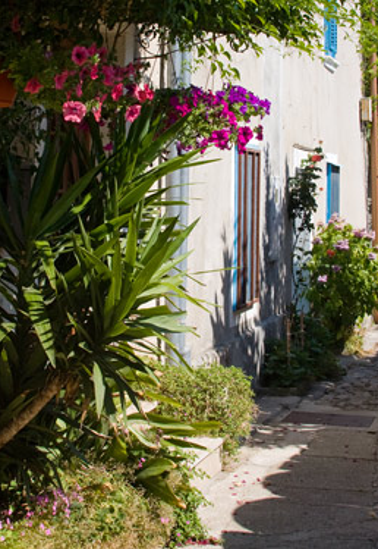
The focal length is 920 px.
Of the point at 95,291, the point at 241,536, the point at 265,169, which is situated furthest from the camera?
the point at 265,169

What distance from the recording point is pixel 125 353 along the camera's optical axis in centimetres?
361

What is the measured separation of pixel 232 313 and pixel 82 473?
3.55 metres

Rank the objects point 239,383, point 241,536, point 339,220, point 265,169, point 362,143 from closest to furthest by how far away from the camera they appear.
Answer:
point 241,536 → point 239,383 → point 265,169 → point 339,220 → point 362,143

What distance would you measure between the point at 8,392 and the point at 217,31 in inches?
75.3

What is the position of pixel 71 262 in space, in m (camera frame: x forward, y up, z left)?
(3.93, 0.05, 0.50)

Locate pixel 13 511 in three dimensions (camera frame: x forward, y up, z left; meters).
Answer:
(3.72, -0.93, 0.69)

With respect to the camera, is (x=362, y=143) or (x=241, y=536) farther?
(x=362, y=143)

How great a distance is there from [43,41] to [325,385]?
5.90 meters

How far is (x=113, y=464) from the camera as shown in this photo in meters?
4.27

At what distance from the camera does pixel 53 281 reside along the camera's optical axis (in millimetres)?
3533

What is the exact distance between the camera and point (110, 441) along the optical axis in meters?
4.19

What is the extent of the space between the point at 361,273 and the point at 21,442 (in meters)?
6.61

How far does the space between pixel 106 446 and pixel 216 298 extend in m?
2.96

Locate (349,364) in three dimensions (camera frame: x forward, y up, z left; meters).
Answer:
(9.74, -0.93, -1.66)

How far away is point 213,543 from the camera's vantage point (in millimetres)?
4488

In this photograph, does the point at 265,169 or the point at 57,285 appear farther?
the point at 265,169

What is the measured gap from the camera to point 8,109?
394 cm

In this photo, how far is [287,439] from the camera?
260 inches

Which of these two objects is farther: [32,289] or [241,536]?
[241,536]

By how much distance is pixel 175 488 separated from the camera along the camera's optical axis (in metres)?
4.51

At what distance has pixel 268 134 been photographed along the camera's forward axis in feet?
28.6

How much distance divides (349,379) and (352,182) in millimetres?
4451
